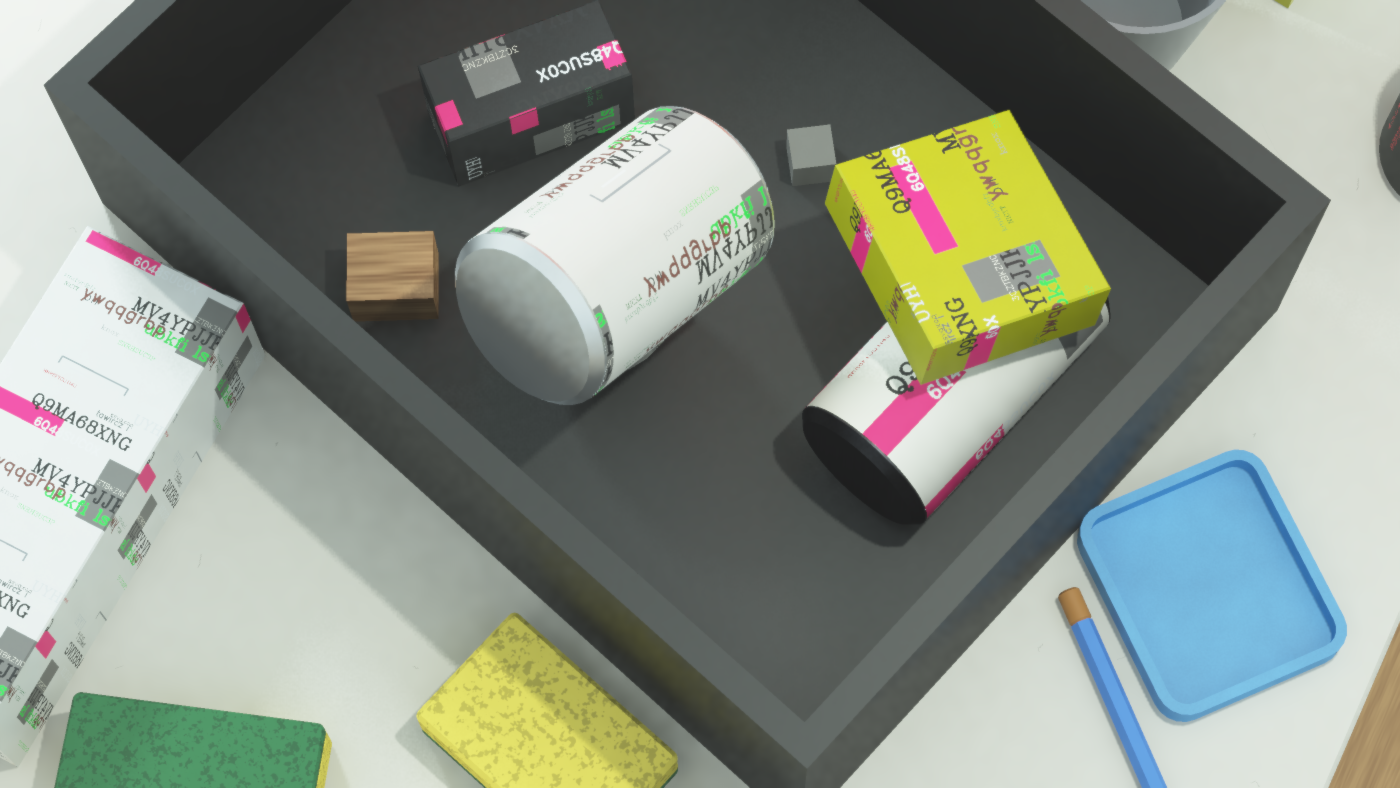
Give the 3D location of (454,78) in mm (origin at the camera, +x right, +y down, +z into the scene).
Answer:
(-102, -131, 1260)

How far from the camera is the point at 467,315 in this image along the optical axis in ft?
3.778

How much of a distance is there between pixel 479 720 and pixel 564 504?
10.3 cm

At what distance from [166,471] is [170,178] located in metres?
0.125

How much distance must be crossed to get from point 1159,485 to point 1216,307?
114 millimetres

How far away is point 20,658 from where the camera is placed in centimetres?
116.8

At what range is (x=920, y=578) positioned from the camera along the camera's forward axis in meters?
1.238

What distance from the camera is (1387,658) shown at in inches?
83.39

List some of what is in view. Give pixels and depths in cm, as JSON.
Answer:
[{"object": "sponge", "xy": [540, 720], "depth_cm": 119.7}]

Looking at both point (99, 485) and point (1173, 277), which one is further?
point (1173, 277)

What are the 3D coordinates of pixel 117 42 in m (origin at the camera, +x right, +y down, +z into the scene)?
(-0.228, -0.138, 1.191)

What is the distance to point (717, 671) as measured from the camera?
1.106m

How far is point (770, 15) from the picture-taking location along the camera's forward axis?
132.2 cm

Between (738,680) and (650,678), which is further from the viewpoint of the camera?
(650,678)

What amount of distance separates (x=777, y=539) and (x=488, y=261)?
0.196 m

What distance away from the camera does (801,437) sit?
1258 millimetres

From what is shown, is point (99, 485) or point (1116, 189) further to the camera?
point (1116, 189)

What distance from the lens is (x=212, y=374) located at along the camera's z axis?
122.0 centimetres
